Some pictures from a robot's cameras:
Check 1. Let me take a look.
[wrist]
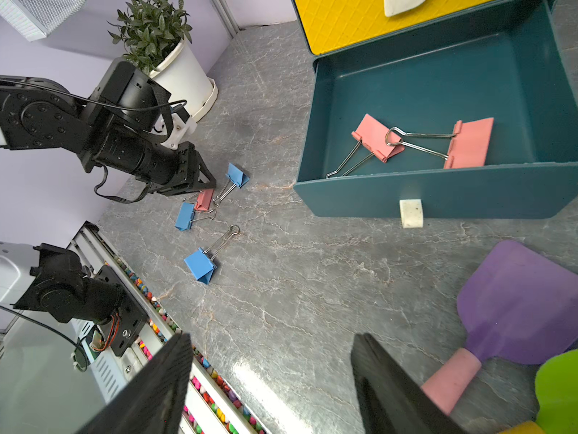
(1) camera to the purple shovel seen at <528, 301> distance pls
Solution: 8.9 inches.
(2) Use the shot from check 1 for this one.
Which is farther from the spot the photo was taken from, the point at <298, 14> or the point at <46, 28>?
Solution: The point at <46, 28>.
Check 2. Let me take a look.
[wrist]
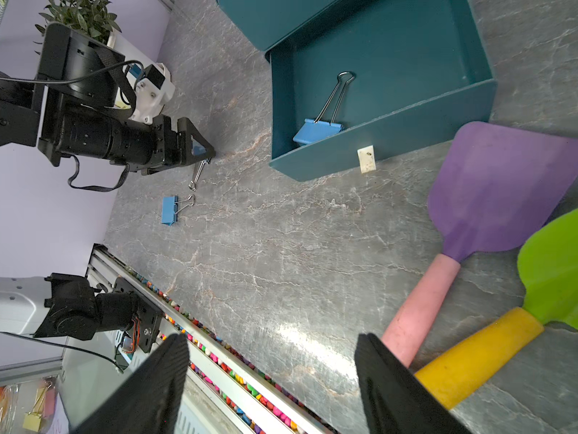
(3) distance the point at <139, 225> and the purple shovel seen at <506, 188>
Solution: 22.9 inches.
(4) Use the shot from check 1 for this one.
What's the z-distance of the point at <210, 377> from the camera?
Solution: 12.4 inches.
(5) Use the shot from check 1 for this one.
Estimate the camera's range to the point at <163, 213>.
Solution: 19.2 inches.
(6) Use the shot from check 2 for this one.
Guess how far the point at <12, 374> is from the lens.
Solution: 20.7 inches.
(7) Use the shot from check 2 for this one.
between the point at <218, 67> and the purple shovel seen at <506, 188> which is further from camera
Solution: The point at <218, 67>.
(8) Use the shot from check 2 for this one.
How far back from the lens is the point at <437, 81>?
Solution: 9.6 inches.
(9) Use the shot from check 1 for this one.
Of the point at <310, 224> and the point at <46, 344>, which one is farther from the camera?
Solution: The point at <46, 344>.
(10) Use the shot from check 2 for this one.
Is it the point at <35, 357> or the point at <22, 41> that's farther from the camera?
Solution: The point at <35, 357>.
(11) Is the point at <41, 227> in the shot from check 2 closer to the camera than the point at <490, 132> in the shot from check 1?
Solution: Nope.
